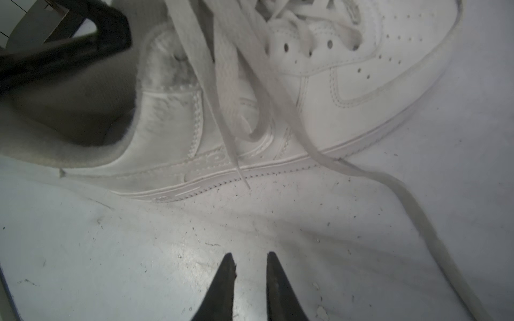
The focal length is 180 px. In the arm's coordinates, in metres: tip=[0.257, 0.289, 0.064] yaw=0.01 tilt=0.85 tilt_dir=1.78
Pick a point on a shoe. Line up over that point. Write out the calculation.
Shoe: pixel (320, 97)
Where the gripper would land: (264, 254)
Error right in the image ~ 0.043 m
Error up in the image ~ 0.080 m
Image right, in the arm's axes = (cos(yaw), sin(yaw)) = (cos(0.01), sin(0.01)) = (1.000, 0.010)
Image up, in the arm's axes = (-sin(yaw), cos(yaw)) = (-0.010, 1.000)
Move = error right * image right + error up * image up = 0.043 * (1.000, 0.010) + 0.080 * (-0.010, 1.000) = (0.042, 0.080) m
New position = tip + move = (0.257, 0.289) + (0.042, 0.080) = (0.299, 0.369) m
Length of the move = sqrt(0.042**2 + 0.080**2) = 0.090 m
Lined up already (within 0.02 m)? 0.090 >= 0.02, so no
